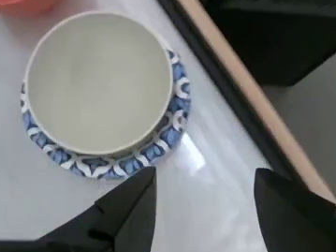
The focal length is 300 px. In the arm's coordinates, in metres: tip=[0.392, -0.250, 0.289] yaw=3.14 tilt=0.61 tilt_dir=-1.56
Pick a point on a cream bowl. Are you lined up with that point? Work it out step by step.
Cream bowl: pixel (98, 81)
Going straight down, the gripper lands at: (186, 202)
Offset right in the picture ≈ -0.110 m
Offset up in the picture ≈ 0.144 m
Picture right, in the arm's axes = (cos(yaw), sin(yaw)) = (cos(3.14), sin(3.14)) = (-1.000, 0.002)
Picture up, in the arm's axes = (-sin(yaw), cos(yaw)) = (-0.002, -1.000)
Move = offset right × picture right + offset up × picture up = -0.110 × (-1.000, 0.002) + 0.144 × (-0.002, -1.000) = (0.110, -0.144) m
Goal = tip + move = (0.392, -0.250) + (0.110, -0.144) = (0.502, -0.394) m
Length of the move = √(0.110² + (-0.144)²) = 0.181 m
Lined up (within 0.02 m)? 0.181 ≥ 0.02, so no
